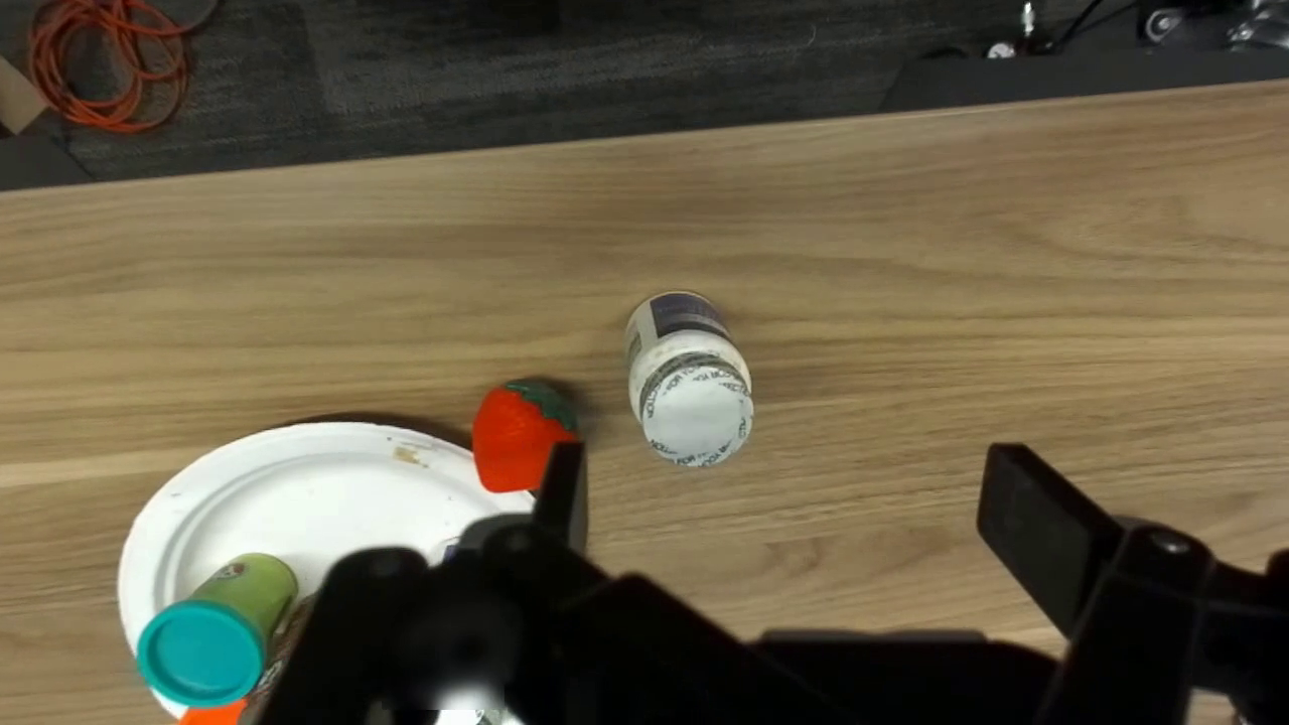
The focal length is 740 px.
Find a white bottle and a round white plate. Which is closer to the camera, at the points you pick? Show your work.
White bottle: pixel (691, 379), depth ≈ 25.5 cm
Round white plate: pixel (315, 491), depth ≈ 35.1 cm
Compare the depths: 25.5 < 35.1
Closer: white bottle
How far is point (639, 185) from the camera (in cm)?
31.2
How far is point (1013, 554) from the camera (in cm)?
14.6
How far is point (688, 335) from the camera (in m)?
0.28
